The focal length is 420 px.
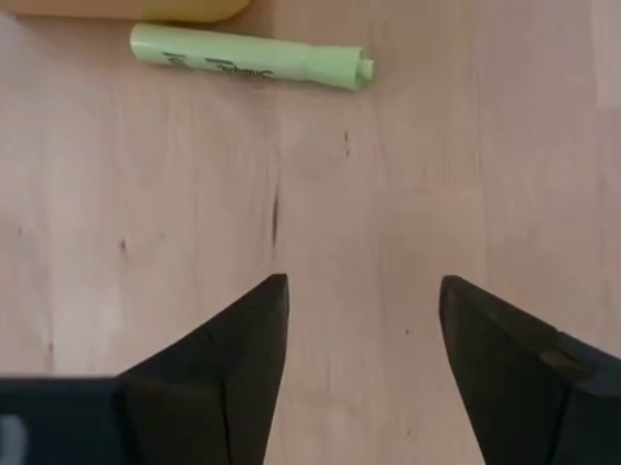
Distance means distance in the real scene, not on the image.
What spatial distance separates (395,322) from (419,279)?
0.023 metres

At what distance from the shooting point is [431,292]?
0.189 metres

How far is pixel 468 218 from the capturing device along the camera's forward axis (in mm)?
185

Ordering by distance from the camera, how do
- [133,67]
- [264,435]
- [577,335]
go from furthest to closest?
[133,67]
[577,335]
[264,435]

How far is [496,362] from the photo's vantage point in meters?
0.077

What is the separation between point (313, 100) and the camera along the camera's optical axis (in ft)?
0.667

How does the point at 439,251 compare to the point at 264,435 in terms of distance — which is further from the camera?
the point at 439,251

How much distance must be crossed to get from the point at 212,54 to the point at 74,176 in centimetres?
10.8

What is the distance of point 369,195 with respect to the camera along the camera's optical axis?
0.196 metres

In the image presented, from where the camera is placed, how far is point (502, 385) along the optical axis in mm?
75

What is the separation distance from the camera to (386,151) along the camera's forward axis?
0.194 metres

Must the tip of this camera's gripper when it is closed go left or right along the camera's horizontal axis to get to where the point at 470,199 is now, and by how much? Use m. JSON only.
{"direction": "right", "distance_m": 0.056}

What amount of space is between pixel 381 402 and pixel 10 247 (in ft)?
0.746

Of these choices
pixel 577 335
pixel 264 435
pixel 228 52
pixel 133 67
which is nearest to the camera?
pixel 264 435

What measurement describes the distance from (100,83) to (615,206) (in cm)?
26.3

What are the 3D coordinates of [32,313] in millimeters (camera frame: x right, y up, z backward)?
(-160, -47, -247)

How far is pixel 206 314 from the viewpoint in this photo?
0.713ft

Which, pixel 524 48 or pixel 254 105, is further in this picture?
pixel 254 105

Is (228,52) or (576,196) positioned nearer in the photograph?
(576,196)

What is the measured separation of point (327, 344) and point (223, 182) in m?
0.096

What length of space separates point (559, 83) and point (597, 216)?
2.33 inches

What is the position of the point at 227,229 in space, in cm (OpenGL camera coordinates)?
(-4.2, 0.2, -21.5)

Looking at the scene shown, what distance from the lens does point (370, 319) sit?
19.6 cm

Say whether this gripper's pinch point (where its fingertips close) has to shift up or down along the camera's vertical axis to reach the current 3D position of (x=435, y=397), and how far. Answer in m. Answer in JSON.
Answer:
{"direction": "down", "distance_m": 0.056}

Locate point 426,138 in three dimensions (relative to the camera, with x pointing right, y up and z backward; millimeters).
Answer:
(53, 43, -189)

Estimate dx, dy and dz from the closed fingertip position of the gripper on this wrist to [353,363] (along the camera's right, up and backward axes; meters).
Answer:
(0.005, -0.043, -0.089)

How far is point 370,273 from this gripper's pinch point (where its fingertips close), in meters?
0.088
